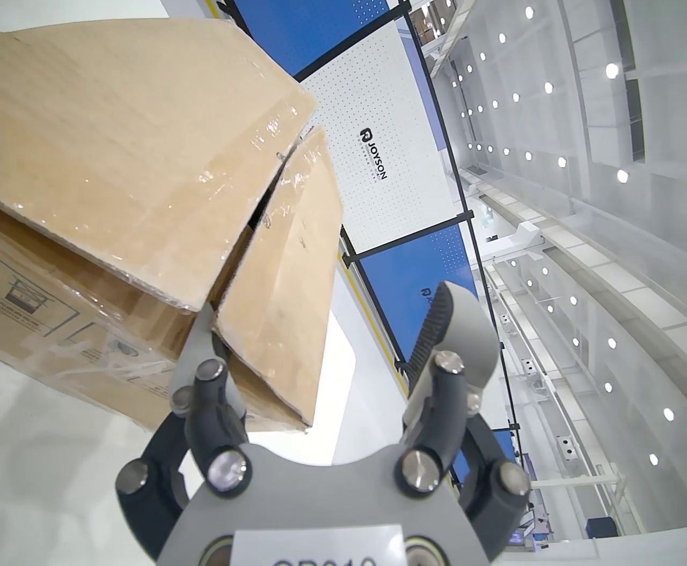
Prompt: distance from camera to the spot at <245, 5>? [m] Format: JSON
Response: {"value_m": 1.792}

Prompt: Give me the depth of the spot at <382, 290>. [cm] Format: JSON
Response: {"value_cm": 284.6}

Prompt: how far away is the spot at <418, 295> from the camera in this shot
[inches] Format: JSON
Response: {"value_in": 108.9}

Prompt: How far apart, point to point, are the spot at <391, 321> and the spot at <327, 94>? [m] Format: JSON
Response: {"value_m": 2.311}

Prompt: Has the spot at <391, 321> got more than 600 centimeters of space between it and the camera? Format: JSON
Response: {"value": false}

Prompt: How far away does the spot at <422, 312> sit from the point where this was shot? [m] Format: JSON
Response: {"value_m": 2.857}

